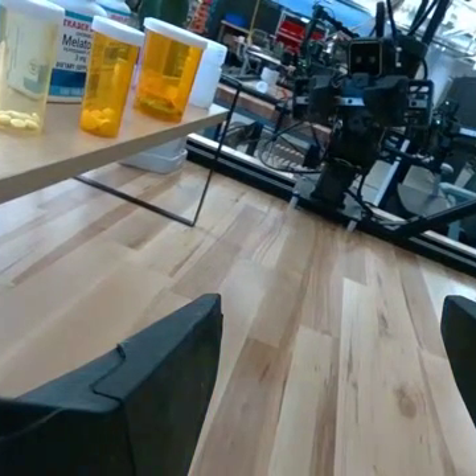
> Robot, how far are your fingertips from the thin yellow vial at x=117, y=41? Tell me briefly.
Something like 20.4 centimeters.
